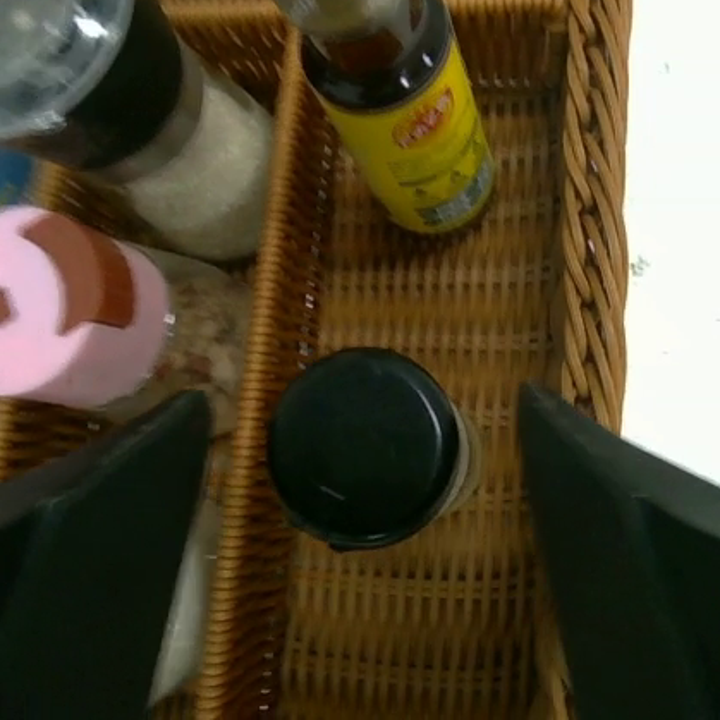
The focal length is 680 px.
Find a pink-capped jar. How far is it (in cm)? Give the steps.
Position in the image: (50, 311)
Edge pixels: (71, 405), (103, 234)
Span in the image = √((103 − 71)² + (405 − 234)²) = 174 px
Actual span ≈ 4.4 cm
Distance from the camera = focal length × actual span / span in the image = 680 × 4.4 / 174 = 17.2 cm
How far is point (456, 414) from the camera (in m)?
0.15
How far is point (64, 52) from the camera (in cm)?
14.3
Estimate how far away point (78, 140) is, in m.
0.16
